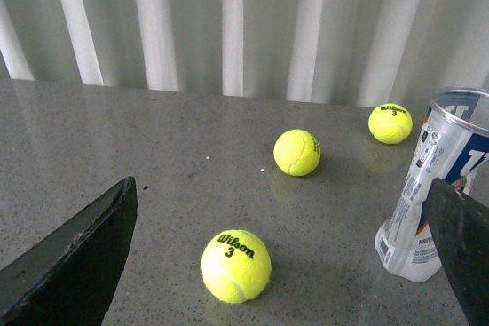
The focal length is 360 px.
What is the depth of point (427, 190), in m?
0.310
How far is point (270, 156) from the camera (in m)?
0.560
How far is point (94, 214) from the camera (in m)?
0.081
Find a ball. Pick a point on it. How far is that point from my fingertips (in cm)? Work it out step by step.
Where the fingertips would meet: at (277, 192), depth ≈ 10.2 cm
Ball: at (236, 266), depth ≈ 32.5 cm
Forward = object depth - fingertip depth = 32.5 - 10.2 = 22.3 cm
Right of the fingertips ≈ -1.8 cm
Down from the fingertips ≈ 11.5 cm
Distance = √(forward² + right² + down²) = √(22.3² + (-1.8)² + 11.5²) = 25.2 cm
